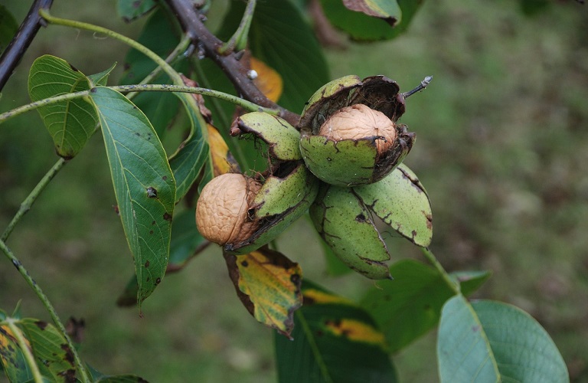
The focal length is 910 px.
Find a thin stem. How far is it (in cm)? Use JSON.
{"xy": [195, 91], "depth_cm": 42.9}
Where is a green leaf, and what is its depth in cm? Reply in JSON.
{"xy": [138, 184], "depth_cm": 42.1}
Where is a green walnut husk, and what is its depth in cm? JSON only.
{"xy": [276, 181], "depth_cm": 42.9}
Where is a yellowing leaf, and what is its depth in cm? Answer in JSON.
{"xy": [267, 286], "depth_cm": 47.7}
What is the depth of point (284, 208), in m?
0.431
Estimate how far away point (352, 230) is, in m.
0.440
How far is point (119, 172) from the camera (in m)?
0.420
